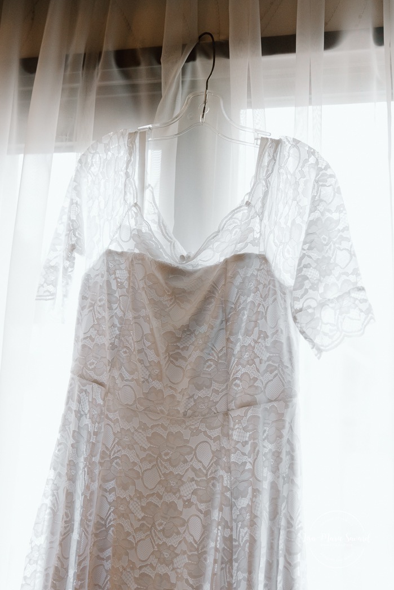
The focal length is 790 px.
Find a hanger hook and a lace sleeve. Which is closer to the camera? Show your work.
Hanger hook: at (213, 59), depth ≈ 152.5 cm
Lace sleeve: at (329, 272), depth ≈ 136.3 cm
Compare the depths: 136.3 < 152.5
Closer to the camera: lace sleeve
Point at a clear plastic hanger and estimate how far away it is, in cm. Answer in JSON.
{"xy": [205, 117], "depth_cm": 157.5}
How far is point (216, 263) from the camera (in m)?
1.417
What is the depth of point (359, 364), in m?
1.519
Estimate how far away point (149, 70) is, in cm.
174.5
